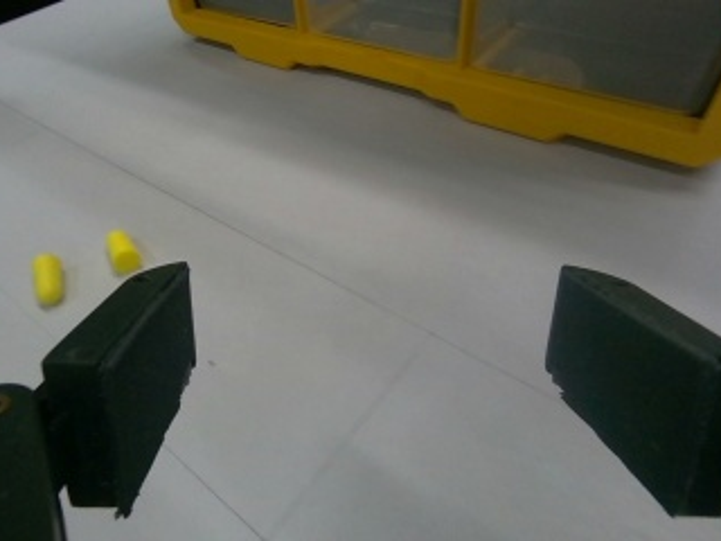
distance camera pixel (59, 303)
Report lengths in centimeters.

Approx. 21.3 cm

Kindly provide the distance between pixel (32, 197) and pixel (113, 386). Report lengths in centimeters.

Approx. 26.4 cm

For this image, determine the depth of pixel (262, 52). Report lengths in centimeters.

Approx. 36.0 cm

